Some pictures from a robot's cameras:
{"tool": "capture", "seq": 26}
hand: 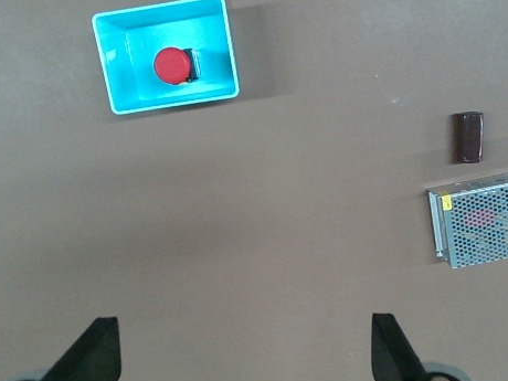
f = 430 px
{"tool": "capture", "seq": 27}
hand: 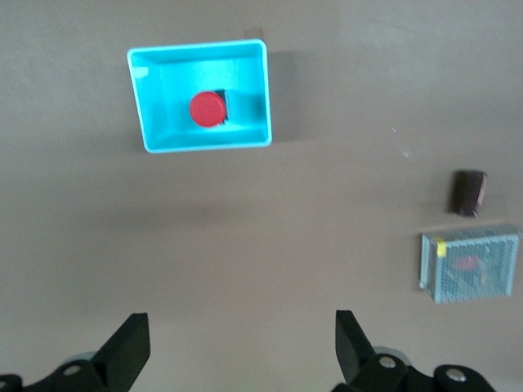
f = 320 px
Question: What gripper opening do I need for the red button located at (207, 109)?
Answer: A grasp on the red button located at (207, 109) requires a jaw opening of about 3.7 cm.

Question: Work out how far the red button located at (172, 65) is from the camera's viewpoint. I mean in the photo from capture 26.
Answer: The camera is separated from the red button located at (172, 65) by 45.0 cm.

